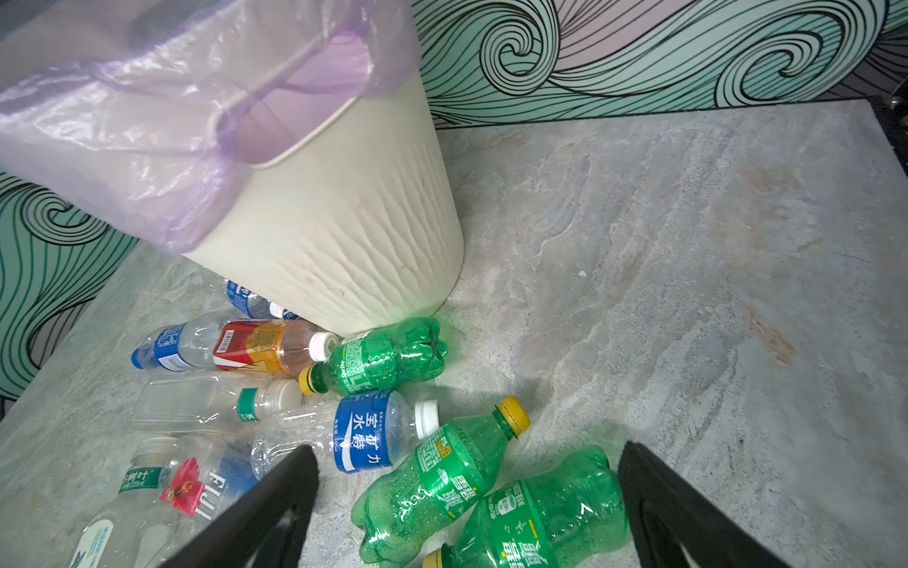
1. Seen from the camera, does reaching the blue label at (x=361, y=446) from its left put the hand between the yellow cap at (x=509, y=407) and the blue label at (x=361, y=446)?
no
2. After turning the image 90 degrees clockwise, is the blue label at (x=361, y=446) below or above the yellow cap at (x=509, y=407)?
above
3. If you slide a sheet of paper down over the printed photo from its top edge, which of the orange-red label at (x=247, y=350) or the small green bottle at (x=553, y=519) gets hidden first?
the orange-red label
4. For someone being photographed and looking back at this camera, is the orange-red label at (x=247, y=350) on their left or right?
right
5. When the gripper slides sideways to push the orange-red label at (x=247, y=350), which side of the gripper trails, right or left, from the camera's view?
right
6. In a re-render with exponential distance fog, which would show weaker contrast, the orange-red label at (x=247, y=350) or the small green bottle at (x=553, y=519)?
the orange-red label
